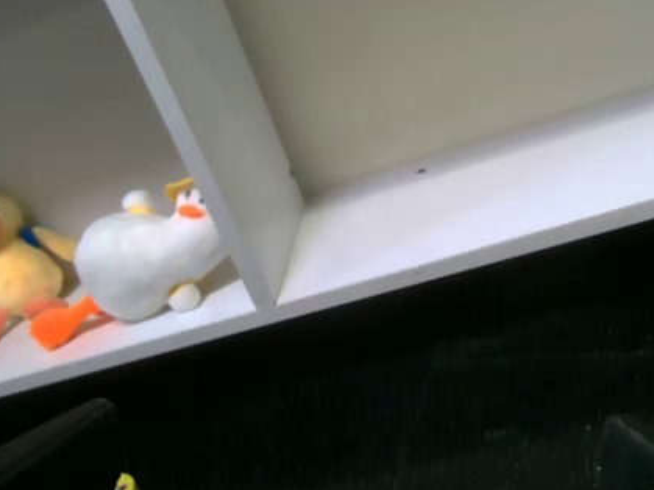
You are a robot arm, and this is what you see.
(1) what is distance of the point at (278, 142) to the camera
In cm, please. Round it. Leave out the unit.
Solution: 42
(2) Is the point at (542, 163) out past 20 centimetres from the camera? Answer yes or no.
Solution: yes
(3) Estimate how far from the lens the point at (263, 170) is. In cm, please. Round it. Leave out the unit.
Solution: 36
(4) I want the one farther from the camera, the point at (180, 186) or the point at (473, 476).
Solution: point at (180, 186)
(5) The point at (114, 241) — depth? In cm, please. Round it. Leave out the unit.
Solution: 34
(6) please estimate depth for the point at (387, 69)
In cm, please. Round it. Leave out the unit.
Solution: 41
